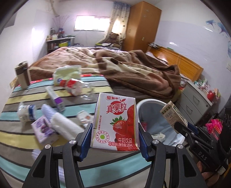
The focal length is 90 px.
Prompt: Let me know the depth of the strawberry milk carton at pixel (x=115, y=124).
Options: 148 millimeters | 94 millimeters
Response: 94 millimeters

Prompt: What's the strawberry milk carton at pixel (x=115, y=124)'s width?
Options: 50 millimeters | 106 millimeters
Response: 50 millimeters

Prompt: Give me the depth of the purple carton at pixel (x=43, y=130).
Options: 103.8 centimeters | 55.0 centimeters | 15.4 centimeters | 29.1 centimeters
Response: 15.4 centimeters

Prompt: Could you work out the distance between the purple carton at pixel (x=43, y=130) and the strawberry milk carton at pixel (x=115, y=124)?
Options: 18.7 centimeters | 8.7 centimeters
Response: 18.7 centimeters

